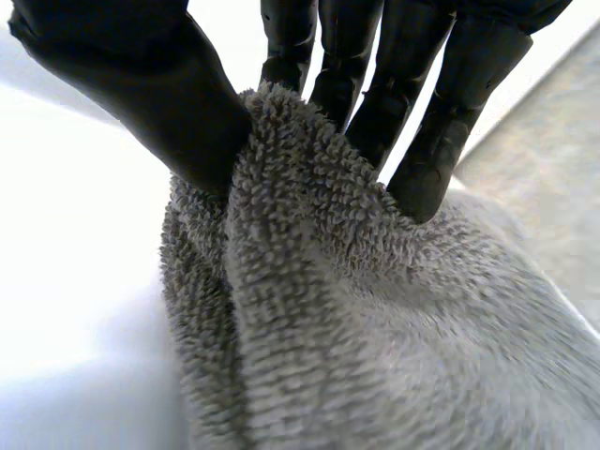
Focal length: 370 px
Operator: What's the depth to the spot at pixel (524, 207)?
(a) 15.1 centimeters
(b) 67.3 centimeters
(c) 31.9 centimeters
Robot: b
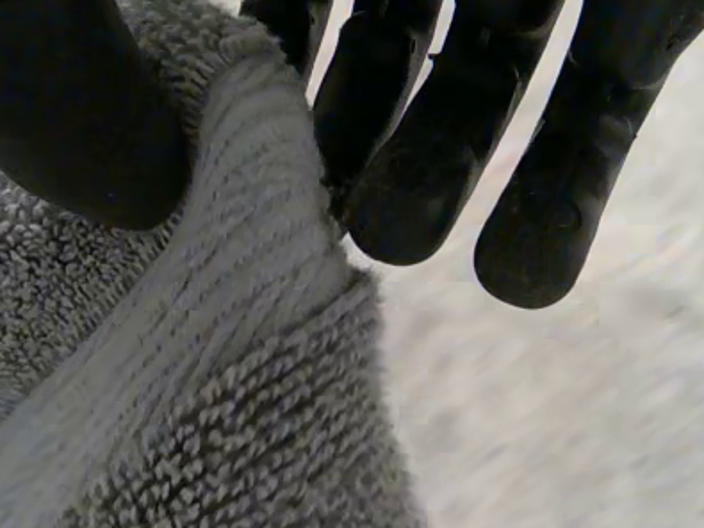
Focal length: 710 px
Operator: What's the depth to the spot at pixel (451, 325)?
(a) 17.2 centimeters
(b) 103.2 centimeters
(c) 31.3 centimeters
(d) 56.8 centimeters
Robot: d
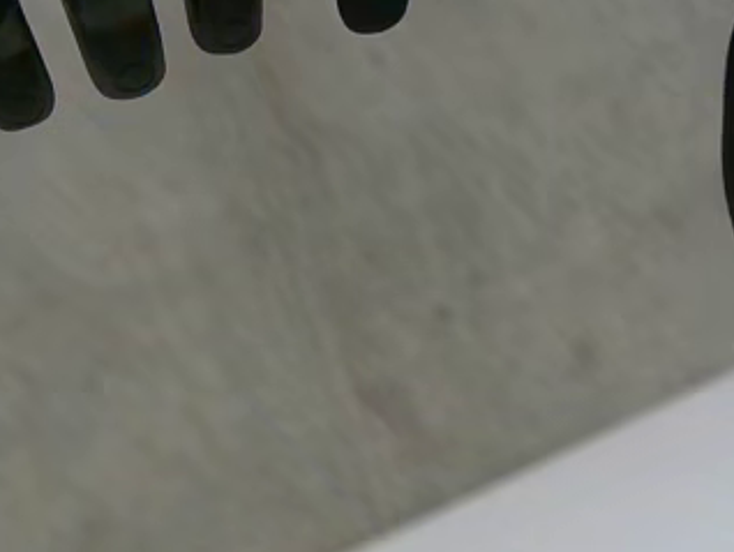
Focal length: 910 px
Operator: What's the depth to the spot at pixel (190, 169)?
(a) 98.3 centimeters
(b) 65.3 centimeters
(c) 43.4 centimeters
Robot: b
